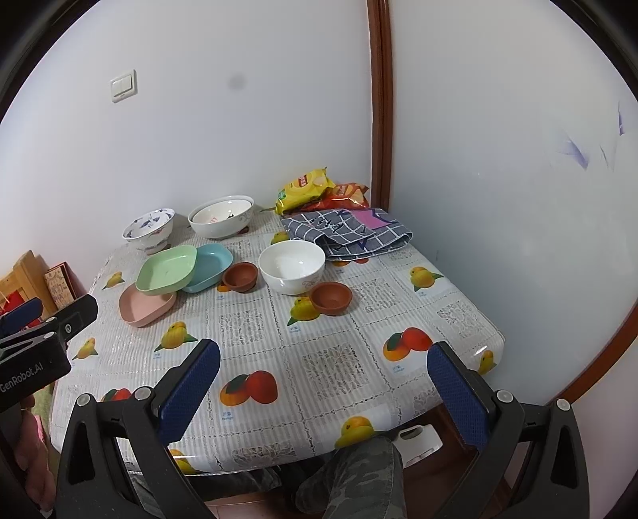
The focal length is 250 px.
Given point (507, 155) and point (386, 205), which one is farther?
point (386, 205)

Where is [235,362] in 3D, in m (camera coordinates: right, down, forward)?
(-0.132, 0.136, 0.335)

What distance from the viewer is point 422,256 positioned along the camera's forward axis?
0.54 meters

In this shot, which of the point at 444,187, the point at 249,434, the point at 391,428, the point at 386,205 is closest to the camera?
the point at 249,434

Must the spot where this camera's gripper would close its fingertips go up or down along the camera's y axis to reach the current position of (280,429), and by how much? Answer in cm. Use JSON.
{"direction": "down", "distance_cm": 16.0}

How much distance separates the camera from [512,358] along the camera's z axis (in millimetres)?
427

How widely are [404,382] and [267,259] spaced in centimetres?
32.3

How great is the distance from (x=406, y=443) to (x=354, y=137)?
38.37 inches

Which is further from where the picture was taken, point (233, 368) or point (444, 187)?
point (444, 187)

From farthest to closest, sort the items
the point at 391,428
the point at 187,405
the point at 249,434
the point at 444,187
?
the point at 444,187 > the point at 391,428 > the point at 249,434 > the point at 187,405

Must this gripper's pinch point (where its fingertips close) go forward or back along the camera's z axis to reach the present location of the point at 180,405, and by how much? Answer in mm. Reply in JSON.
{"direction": "back", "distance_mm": 62}

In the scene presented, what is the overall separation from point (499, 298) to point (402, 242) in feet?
0.89

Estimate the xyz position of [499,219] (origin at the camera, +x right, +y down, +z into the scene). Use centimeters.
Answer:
(37.7, -11.2, 42.3)

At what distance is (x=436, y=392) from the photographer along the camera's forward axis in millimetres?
292

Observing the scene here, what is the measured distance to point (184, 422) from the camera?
2.62 inches

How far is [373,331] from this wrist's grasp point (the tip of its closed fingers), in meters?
0.27

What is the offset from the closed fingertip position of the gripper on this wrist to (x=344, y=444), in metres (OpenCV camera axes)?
(0.025, 0.183, 0.127)

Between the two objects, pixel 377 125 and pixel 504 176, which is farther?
pixel 377 125

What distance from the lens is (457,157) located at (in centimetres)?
48.7

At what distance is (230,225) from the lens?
588mm

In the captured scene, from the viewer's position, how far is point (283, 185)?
76.4 cm

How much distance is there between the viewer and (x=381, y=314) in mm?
407

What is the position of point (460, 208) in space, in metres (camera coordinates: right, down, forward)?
(0.339, -0.158, 0.531)

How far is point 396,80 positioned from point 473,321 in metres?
0.72

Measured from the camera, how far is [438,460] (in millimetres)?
588

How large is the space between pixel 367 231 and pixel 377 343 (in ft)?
0.97

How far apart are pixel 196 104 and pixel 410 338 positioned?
797 mm
